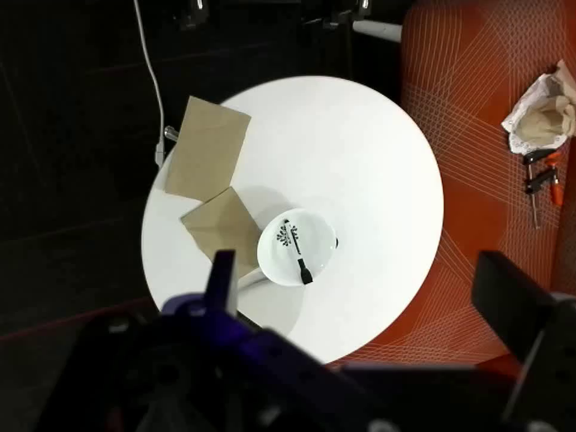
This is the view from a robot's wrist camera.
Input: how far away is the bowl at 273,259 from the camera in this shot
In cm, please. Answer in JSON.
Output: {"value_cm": 78.6}
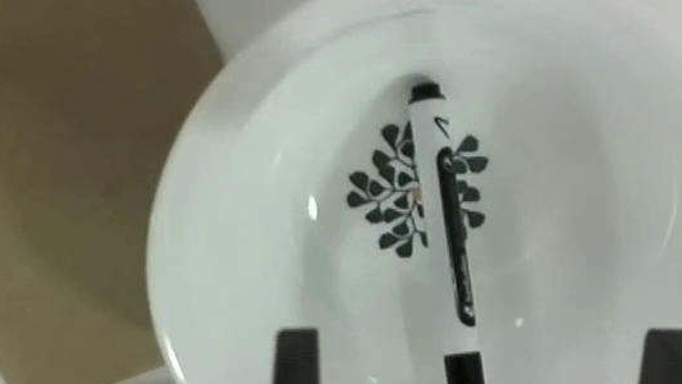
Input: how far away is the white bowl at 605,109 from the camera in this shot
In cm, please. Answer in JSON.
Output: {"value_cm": 24.1}
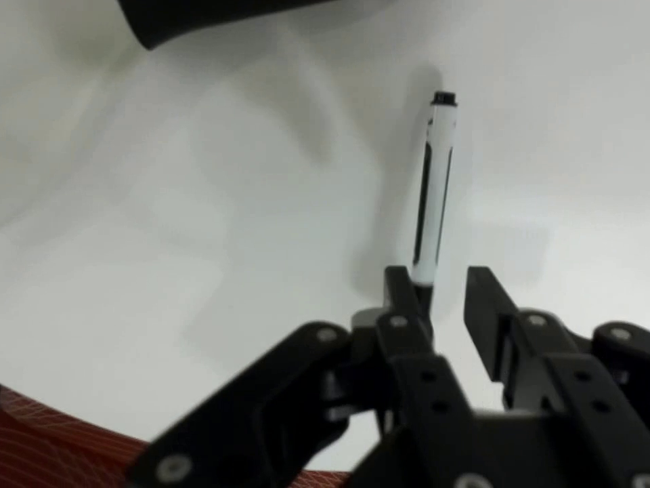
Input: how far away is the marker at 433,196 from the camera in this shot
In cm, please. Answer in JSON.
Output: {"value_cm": 19.2}
